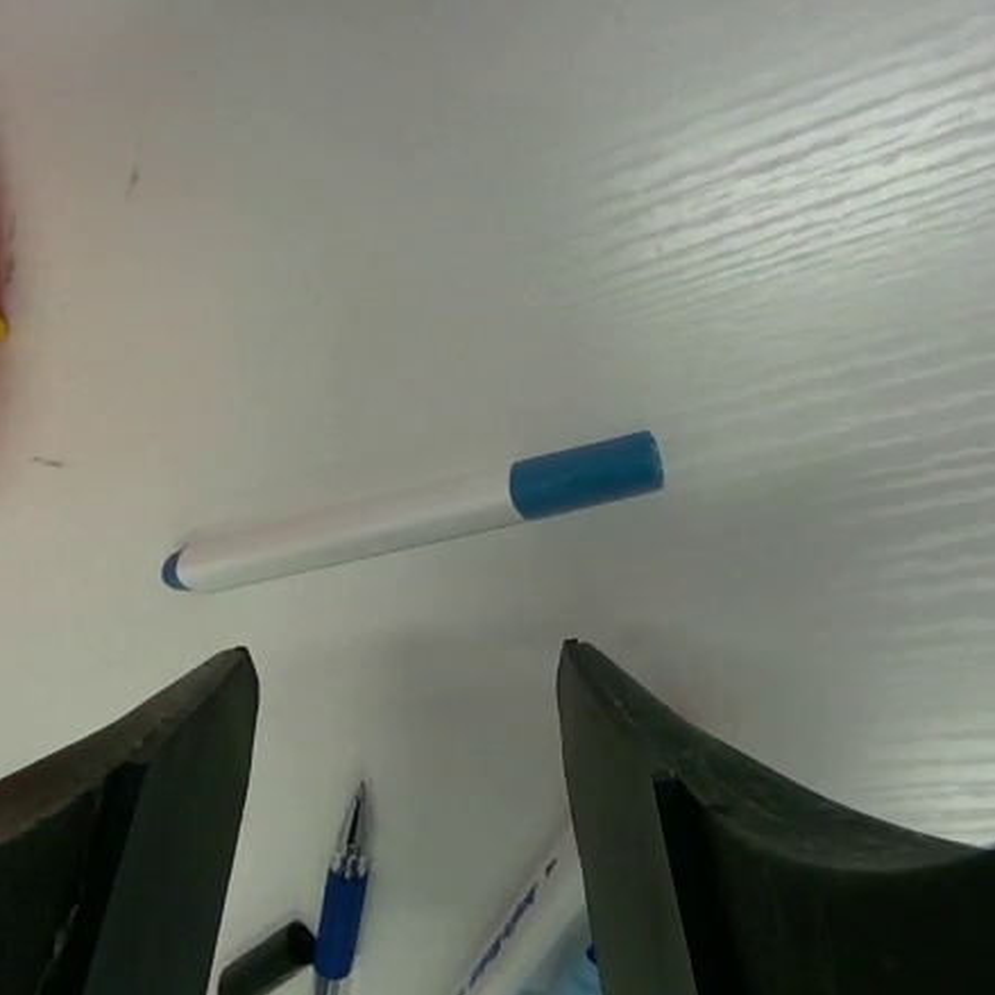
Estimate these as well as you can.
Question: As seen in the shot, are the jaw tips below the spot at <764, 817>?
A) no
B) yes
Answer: A) no

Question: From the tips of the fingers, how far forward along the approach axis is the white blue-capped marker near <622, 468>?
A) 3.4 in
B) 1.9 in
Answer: B) 1.9 in

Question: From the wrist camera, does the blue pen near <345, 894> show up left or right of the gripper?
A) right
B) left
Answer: B) left

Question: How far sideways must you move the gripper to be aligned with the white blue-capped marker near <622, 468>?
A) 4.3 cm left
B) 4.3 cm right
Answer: B) 4.3 cm right

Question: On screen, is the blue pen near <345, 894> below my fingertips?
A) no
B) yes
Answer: B) yes

